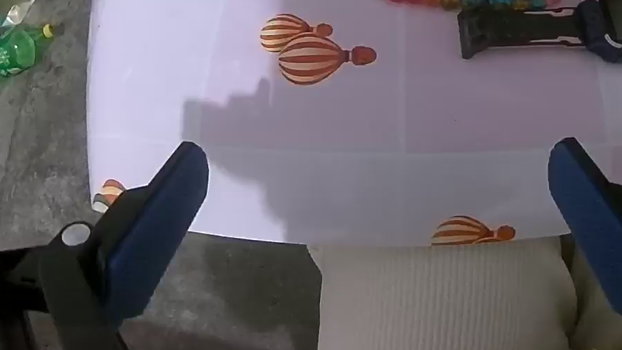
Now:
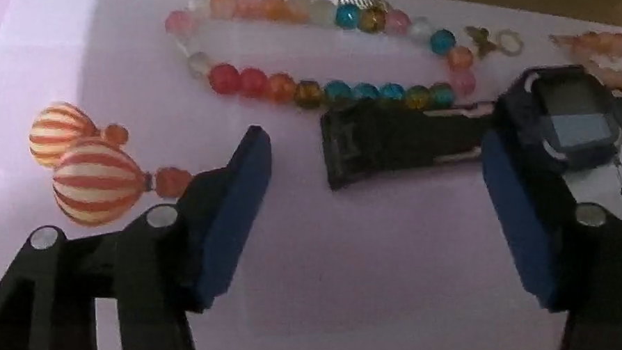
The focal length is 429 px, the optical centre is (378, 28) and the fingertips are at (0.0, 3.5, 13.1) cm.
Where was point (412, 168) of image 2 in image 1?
[516, 46]
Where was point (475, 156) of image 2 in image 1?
[558, 41]
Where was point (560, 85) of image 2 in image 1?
out of view
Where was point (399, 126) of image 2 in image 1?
[507, 21]
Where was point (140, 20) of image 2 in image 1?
out of view
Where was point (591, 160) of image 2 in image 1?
out of view
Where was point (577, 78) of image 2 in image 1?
out of view
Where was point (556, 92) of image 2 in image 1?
[618, 2]
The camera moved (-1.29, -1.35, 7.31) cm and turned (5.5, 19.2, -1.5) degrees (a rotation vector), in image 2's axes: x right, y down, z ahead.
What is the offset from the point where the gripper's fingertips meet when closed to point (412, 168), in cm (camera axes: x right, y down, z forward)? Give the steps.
Same point in image 1: (516, 46)
Lens distortion: small
Corrected for the turn = (516, 46) rotated by (-5.5, -19.2, 1.5) degrees = (367, 88)
Parallax in y = 88 − 168 = -80 px
Pixels from centre = 88 − 28 = 60 px
Depth = (focal length × move down − pixels from centre × move ahead) / parallax = (429 × (-1.35) − 60 × 7.31) / (-80) = (-579.15 − 438.6) / (-80) = -1017.75 / (-80) = 12.7 cm
Right of the camera ≈ 1.1 cm
Down from the camera ≈ 4.4 cm
Offset = (right, down, depth) − fingertips = (1.1, 4.4, 12.7) − (0.0, 3.5, 13.1) = (1.1, 0.9, -0.4) cm
Would the fingertips close on that exact spot? yes
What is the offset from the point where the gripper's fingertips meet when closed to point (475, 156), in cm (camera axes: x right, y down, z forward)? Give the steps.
Same point in image 1: (558, 41)
Lens distortion: too large to triangulate
Estimated depth ≈ 13.1 cm
Right of the camera ≈ 3.1 cm
Down from the camera ≈ 4.1 cm
Offset = (right, down, depth) − fingertips = (3.1, 4.1, 13.1) − (0.0, 3.5, 13.1) = (3.1, 0.6, 0.0) cm
Would the fingertips close on that exact spot? maybe
